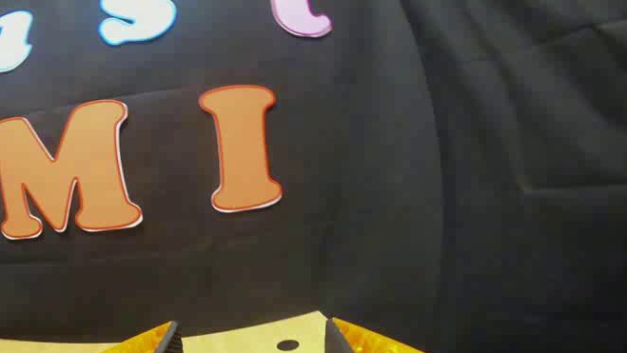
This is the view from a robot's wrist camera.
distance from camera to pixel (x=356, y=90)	799 mm
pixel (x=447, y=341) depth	738 mm
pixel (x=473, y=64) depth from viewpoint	671 mm
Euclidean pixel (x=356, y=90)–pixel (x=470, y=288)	677 mm
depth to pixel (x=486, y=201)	681 mm
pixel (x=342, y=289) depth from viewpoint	796 mm
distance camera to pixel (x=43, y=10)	405 mm
